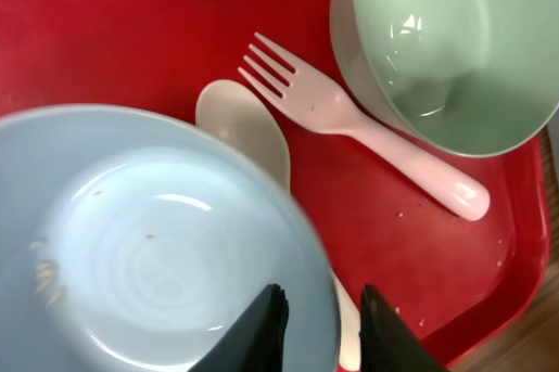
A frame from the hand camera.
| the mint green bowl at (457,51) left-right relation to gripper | right |
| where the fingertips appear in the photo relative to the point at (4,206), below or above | below |
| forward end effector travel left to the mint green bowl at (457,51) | 0.12 m |
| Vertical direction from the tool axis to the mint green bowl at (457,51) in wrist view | up |
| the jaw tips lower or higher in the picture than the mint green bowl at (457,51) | lower |
